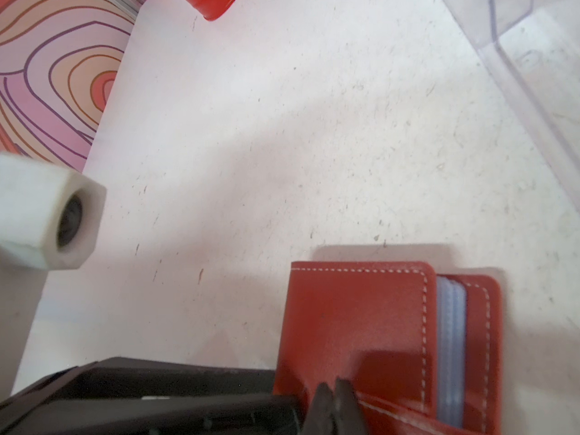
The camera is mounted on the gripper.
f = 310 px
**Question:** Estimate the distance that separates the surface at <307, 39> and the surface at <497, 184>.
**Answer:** 16.1 cm

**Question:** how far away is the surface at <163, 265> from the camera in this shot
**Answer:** 25.8 cm

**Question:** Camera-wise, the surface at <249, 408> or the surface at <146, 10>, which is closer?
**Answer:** the surface at <249, 408>

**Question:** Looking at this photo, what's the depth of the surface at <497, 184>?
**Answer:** 9.9 cm

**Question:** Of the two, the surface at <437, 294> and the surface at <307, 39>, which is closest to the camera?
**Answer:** the surface at <437, 294>

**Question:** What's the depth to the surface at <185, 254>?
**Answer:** 23.9 cm

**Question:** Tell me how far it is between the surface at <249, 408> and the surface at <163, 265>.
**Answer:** 17.8 cm

